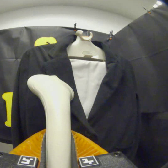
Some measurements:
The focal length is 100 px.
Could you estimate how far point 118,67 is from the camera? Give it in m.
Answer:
0.310 m
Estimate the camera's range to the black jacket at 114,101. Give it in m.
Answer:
0.285 m
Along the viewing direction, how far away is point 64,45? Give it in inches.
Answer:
11.2 in
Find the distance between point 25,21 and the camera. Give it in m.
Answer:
0.698 m
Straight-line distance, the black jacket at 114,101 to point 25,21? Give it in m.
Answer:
1.094 m
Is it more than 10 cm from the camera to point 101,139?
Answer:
yes
